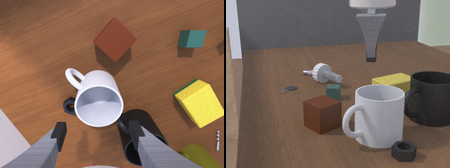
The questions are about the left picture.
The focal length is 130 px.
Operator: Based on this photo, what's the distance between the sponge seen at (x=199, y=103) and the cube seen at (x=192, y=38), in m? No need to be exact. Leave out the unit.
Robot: 0.13
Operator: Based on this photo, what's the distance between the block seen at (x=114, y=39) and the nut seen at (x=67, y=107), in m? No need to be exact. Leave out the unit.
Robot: 0.18
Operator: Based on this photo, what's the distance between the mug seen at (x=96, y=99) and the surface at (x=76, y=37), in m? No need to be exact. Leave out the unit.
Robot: 0.13
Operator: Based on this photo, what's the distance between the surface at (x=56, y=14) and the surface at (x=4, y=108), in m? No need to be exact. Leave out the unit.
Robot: 0.24
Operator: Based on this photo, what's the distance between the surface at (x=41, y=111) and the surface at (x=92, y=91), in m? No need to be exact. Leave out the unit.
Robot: 0.13
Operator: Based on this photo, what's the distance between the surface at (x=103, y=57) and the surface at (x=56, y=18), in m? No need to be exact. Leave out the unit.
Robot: 0.11
